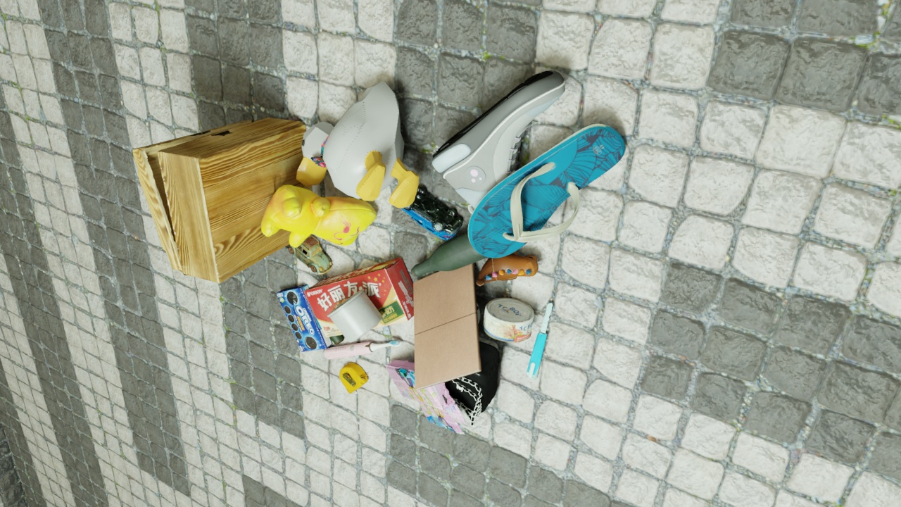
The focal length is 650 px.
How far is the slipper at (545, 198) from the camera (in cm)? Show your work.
Opposite edges: (473, 248), (611, 127)
Actual size across the view ≈ 27.9 cm
Apparent size = √((611 - 473)² + (248 - 127)²) = 184 px
Depth = focal length · actual size / apparent size = 650 · 27.9 / 184 = 98.6 cm
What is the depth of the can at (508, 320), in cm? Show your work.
Opposite edges: (483, 319), (534, 319)
Actual size across the view ≈ 8.8 cm
Apparent size = 534 - 483 = 51 px
Depth = focal length · actual size / apparent size = 650 · 8.8 / 51 = 112.2 cm
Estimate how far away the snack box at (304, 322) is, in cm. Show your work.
Opposite edges: (291, 287), (312, 350)
Actual size across the view ≈ 14.6 cm
Apparent size = √((312 - 291)² + (350 - 287)²) = 66 px
Depth = focal length · actual size / apparent size = 650 · 14.6 / 66 = 143.8 cm
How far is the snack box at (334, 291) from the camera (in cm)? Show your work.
Opposite edges: (312, 311), (413, 282)
Actual size across the view ≈ 21.0 cm
Apparent size = √((413 - 312)² + (311 - 282)²) = 105 px
Depth = focal length · actual size / apparent size = 650 · 21.0 / 105 = 130.0 cm
